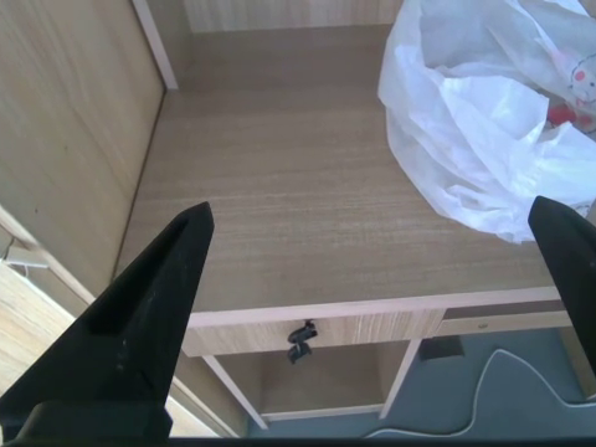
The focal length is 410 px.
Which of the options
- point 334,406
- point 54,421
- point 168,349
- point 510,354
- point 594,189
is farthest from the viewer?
point 510,354

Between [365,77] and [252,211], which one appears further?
[365,77]

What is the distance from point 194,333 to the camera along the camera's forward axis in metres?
0.403

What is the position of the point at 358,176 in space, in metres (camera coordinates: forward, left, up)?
(0.422, -0.064, 0.048)

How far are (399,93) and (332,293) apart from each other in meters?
0.210

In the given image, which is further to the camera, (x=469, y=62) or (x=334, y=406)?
(x=334, y=406)

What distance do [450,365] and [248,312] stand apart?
764mm

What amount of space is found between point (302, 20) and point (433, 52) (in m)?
0.220

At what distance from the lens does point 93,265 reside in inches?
13.50

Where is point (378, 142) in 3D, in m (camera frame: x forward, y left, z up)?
(0.451, -0.091, 0.090)

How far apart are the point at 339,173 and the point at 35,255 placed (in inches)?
10.68

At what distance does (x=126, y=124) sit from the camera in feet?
1.372

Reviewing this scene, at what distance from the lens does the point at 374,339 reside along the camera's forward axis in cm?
43.0

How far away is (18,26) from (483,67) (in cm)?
44.9

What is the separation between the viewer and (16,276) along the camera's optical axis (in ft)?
0.902

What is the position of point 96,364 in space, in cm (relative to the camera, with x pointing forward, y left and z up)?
(7.4, 3.5, -2.5)

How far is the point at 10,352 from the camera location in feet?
1.208

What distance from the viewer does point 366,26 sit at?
1.940 ft

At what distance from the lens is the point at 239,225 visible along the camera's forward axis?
39.5cm

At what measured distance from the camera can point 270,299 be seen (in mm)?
347

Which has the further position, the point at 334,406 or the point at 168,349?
the point at 334,406

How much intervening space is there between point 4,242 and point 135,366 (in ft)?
0.759

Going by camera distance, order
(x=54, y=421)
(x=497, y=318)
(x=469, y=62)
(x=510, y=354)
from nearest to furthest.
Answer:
(x=54, y=421) < (x=497, y=318) < (x=469, y=62) < (x=510, y=354)
